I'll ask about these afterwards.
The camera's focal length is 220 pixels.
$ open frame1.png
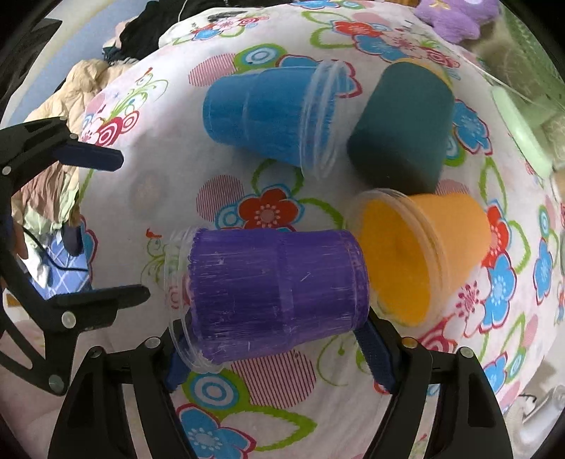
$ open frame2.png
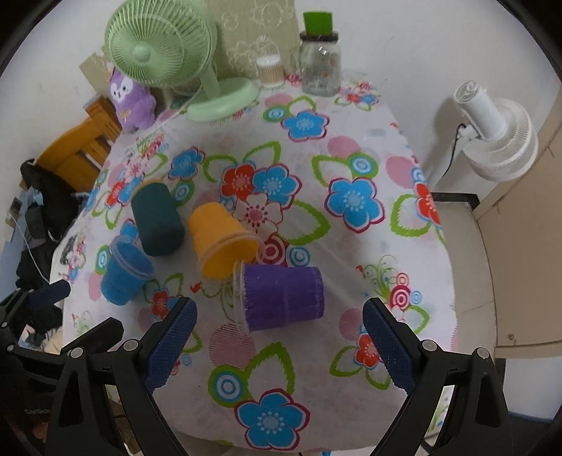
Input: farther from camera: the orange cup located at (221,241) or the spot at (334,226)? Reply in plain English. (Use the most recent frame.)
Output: It would be the spot at (334,226).
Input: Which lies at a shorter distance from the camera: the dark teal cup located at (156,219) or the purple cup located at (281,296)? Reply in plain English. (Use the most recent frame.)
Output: It looks like the purple cup is nearer.
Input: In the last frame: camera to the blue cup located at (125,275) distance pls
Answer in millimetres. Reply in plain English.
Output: Depth: 220 millimeters.
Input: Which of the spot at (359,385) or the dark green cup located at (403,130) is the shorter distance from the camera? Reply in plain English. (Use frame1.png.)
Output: The dark green cup located at (403,130) is in front.
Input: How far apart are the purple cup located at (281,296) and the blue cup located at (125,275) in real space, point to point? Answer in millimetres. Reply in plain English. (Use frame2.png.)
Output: Straight line: 200 millimeters.
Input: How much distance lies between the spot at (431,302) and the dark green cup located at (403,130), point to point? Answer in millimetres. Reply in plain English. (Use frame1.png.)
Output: It's about 92 millimeters.
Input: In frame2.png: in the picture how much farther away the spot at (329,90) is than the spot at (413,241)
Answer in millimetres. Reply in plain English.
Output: By about 111 millimeters.
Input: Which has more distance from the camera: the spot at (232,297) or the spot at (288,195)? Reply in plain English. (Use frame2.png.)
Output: That would be the spot at (288,195).
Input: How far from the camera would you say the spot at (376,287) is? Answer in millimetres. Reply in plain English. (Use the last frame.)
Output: The camera is 228 millimeters from the spot at (376,287).
